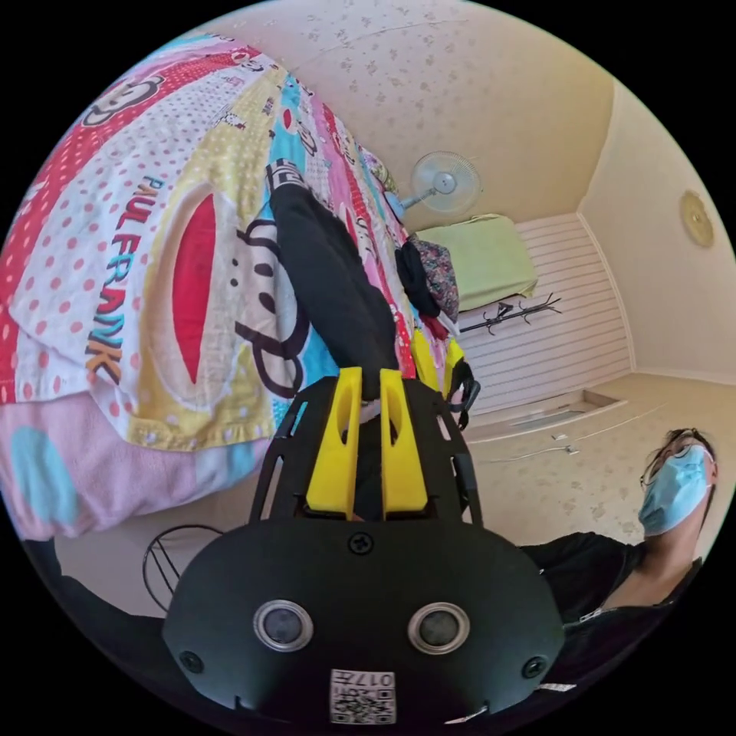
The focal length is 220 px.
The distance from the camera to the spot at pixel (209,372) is 4.9 inches.
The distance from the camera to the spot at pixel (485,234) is 74.0 inches.
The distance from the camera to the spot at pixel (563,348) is 75.8 inches.
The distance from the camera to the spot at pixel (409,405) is 3.8 inches.
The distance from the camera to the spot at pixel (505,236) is 71.9 inches.
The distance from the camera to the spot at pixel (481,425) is 96.5 inches.
